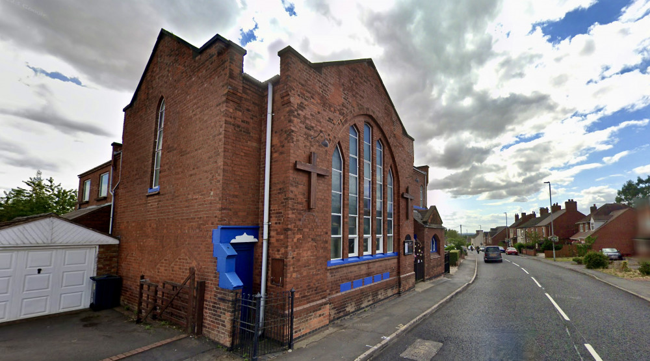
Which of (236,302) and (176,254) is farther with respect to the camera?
(176,254)

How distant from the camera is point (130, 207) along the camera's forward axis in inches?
397

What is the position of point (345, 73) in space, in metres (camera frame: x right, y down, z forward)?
(0.67, -3.53, 9.66)

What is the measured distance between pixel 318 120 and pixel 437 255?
552 inches

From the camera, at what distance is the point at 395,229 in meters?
12.3

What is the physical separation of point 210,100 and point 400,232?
8852 mm

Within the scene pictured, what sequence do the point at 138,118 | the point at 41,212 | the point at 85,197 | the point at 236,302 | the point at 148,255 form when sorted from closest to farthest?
the point at 236,302
the point at 148,255
the point at 138,118
the point at 85,197
the point at 41,212

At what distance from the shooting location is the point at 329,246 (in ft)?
27.2

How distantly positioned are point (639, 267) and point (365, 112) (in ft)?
69.2

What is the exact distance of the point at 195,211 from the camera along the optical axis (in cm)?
725

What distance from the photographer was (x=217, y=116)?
716 centimetres

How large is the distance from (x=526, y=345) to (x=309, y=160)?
6.67 meters

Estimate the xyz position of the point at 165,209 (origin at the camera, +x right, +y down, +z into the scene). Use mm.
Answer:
(-4549, 815, 8359)

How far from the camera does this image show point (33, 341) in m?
6.66

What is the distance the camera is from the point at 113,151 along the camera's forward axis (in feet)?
45.0

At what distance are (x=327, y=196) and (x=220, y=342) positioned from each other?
4287 mm

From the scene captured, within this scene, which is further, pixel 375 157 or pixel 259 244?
pixel 375 157

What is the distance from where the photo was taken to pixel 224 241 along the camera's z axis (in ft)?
21.6

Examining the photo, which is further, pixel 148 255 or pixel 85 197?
pixel 85 197

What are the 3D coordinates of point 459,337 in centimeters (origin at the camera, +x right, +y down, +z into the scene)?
(332, 387, 721)

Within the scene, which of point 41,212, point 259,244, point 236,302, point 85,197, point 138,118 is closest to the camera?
point 236,302

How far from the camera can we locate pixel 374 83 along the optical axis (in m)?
11.4

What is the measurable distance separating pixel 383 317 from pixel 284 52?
8.00 metres
